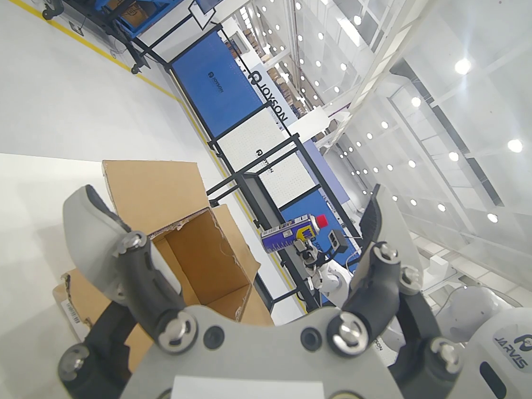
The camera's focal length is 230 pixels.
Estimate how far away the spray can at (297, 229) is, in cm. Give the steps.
True size ≈ 19.1 cm
Endpoints: (263, 243), (326, 219)
Apparent size = sqrt((326 - 263)^2 + (243 - 219)^2) = 67 px
Distance = focal length * true size / apparent size = 230 * 19.1 / 67 = 65.6 cm
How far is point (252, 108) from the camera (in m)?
3.291
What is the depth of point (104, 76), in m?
1.916
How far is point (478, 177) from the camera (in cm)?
456.4
